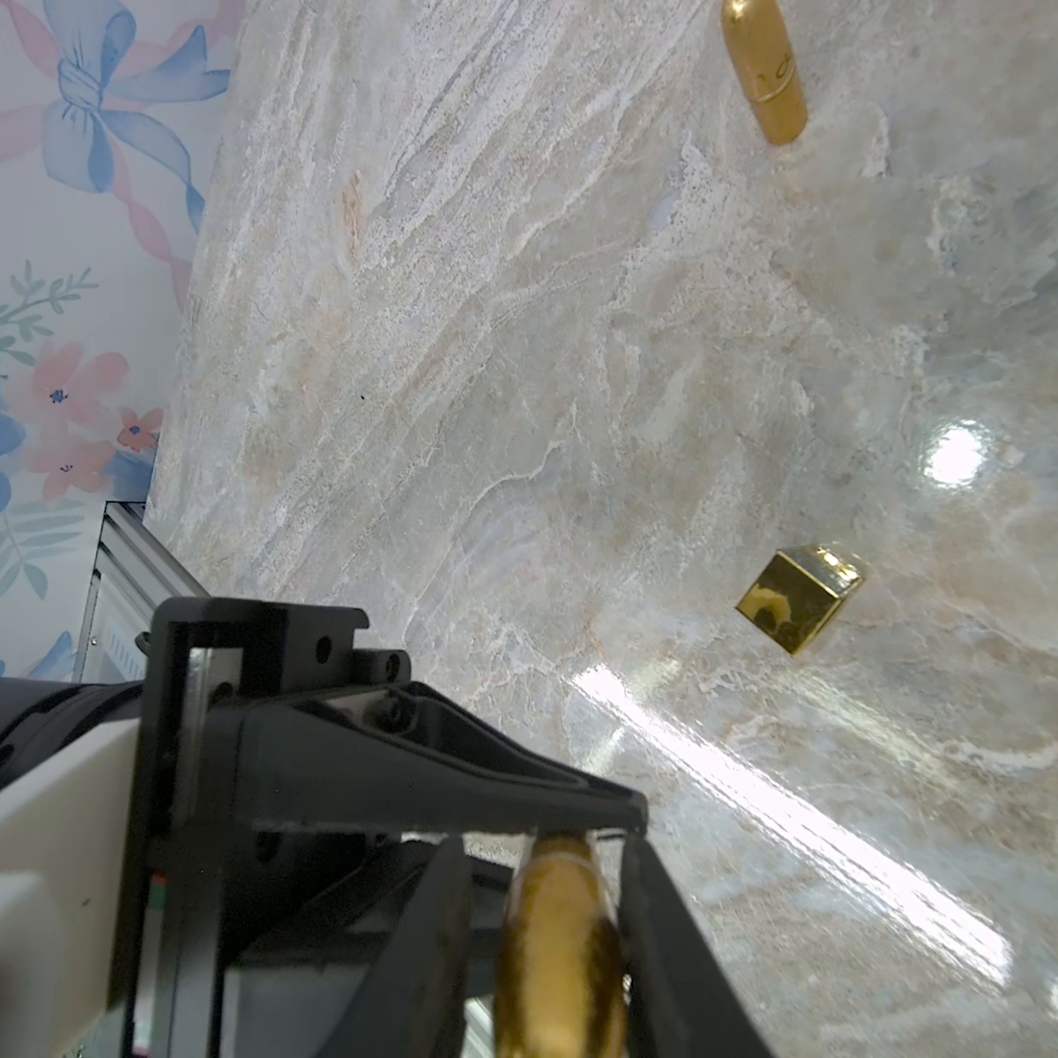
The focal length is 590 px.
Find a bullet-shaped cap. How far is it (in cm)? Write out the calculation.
Location: (559, 944)
Endpoints: (502, 946), (618, 946)
Size in pixels = 618 - 502 = 116 px
Physical size ≈ 1.4 cm
Distance from the camera = focal length * physical size / size in pixels = 590 * 1.4 / 116 = 7.1 cm
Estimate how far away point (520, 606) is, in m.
0.328
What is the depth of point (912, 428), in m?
0.228
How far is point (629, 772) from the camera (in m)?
0.292
